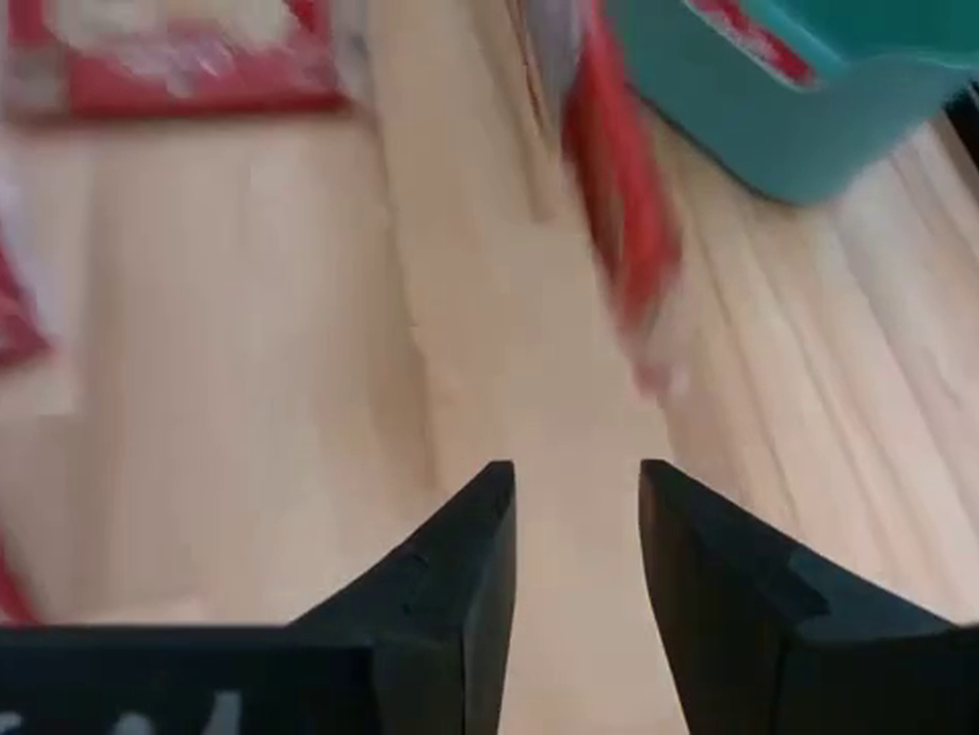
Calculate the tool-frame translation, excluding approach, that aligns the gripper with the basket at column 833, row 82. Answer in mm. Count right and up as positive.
(+137, +75)

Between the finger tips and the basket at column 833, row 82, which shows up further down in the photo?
the finger tips

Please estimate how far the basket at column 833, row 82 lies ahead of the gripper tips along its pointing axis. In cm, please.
24.3

